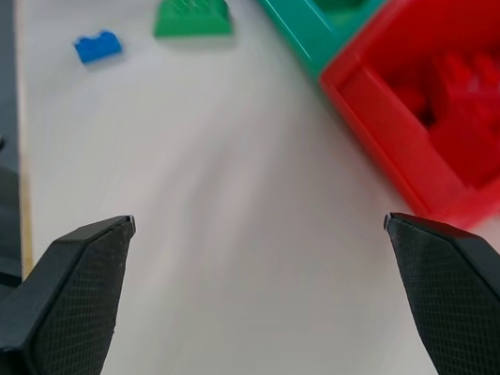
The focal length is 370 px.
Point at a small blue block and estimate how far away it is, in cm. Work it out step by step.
Position in the image: (92, 49)
Opposite edges: (77, 52), (117, 39)
Size in the image = sqrt((117 - 77)^2 + (52 - 39)^2) = 42 px
Real size: about 3.1 cm
Depth = focal length * real size / size in the image = 370 * 3.1 / 42 = 27.3 cm
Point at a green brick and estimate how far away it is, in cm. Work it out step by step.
Position in the image: (200, 13)
Opposite edges: (158, 14), (228, 12)
Size in the image = sqrt((228 - 158)^2 + (14 - 12)^2) = 70 px
Real size: about 5.6 cm
Depth = focal length * real size / size in the image = 370 * 5.6 / 70 = 29.6 cm
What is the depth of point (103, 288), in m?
0.080
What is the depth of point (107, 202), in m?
0.216
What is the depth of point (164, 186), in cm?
22.2
